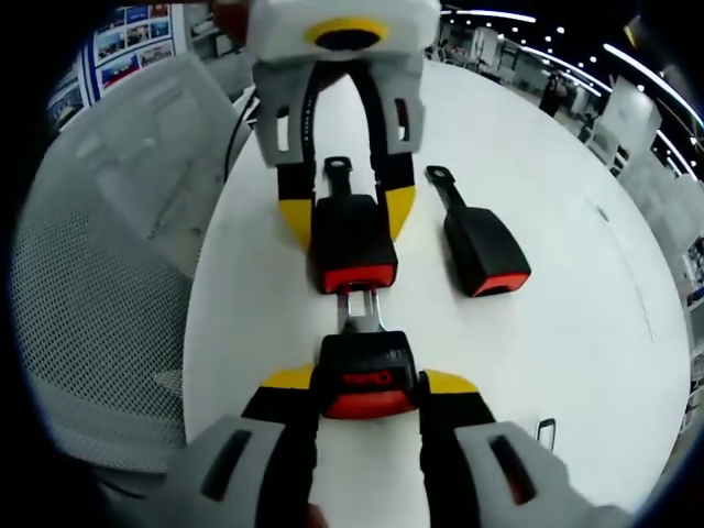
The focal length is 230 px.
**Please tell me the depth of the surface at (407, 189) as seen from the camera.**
0.137 meters.

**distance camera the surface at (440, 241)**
0.181 meters.

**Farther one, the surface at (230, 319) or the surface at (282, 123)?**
The surface at (282, 123).

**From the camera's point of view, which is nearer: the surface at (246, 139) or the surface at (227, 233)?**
The surface at (227, 233).

